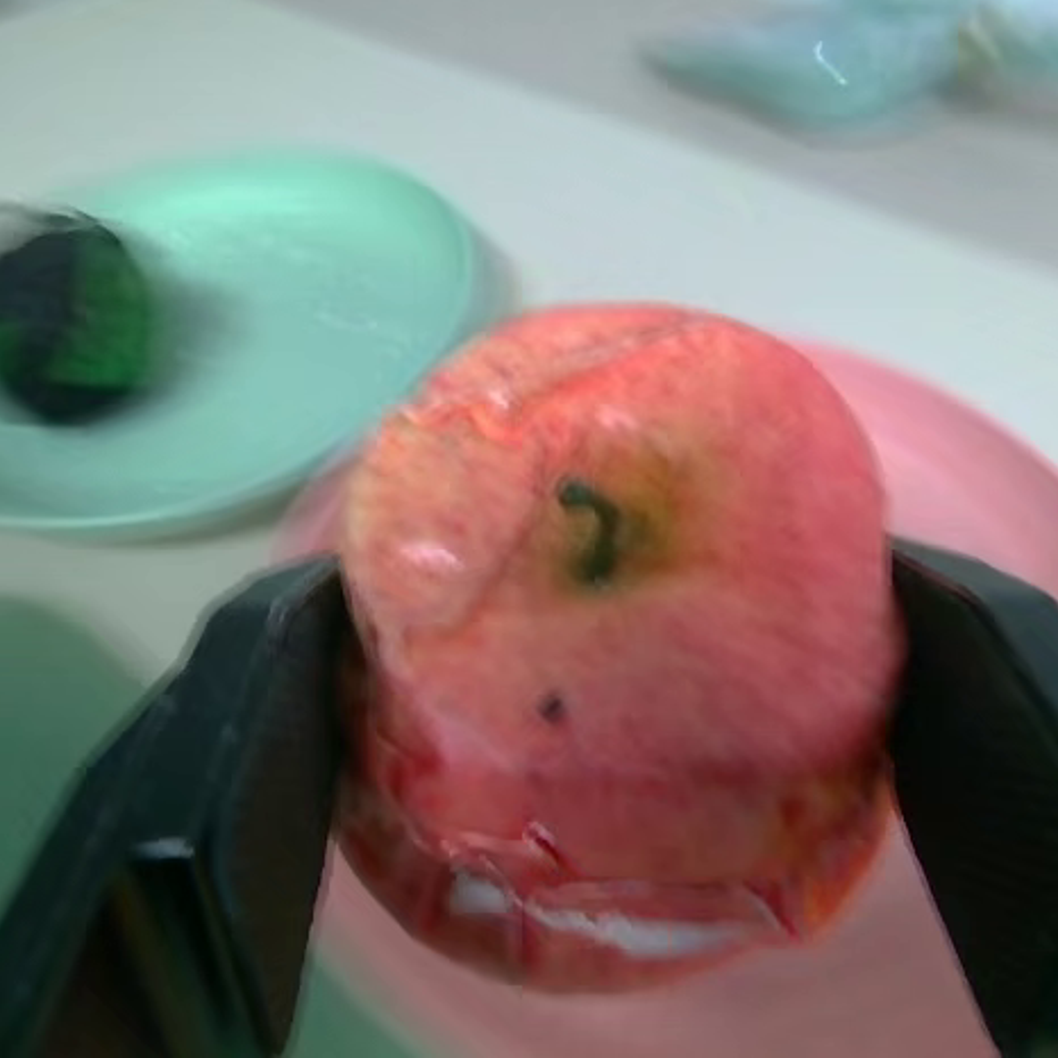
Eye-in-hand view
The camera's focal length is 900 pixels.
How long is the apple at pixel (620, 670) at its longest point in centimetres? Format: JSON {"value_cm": 7.0}
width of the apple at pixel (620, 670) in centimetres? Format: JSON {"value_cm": 5.0}
